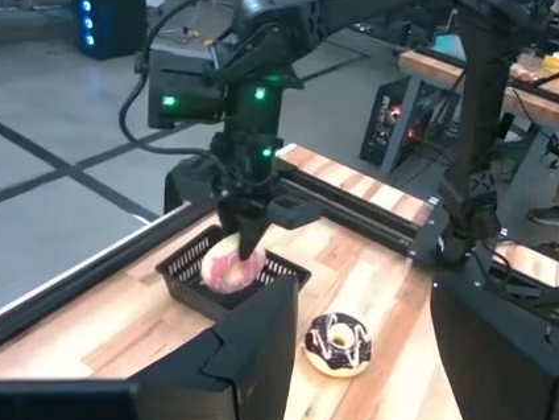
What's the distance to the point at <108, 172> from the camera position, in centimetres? The depth is 236.7 cm.
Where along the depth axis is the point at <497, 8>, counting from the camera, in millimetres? Around 414 mm.
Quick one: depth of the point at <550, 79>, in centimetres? 178.5 cm.
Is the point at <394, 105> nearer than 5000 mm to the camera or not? Yep.
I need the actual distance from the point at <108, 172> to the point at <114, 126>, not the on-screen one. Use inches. Roughly 21.9 in in a straight line.
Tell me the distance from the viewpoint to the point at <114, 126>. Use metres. 2.799 m from the camera.
